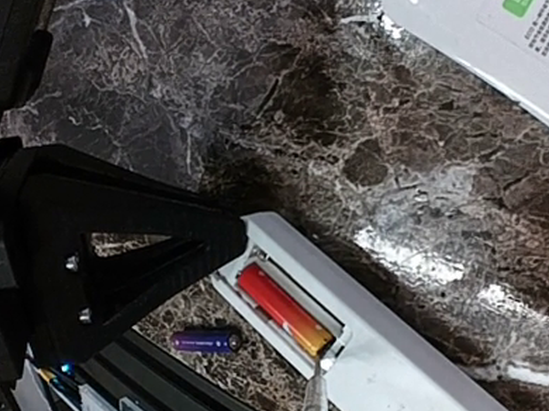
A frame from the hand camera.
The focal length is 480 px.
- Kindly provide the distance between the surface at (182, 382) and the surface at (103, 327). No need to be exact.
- 5 inches
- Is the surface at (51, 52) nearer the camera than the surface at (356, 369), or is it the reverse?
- the surface at (356, 369)
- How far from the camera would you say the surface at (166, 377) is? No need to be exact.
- 10 inches
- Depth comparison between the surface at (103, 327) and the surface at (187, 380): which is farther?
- the surface at (187, 380)
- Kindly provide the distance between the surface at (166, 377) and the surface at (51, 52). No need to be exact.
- 9 inches
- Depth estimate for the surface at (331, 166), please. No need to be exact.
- 7 inches
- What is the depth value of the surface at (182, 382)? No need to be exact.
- 10 inches
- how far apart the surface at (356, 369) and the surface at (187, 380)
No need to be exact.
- 5 inches
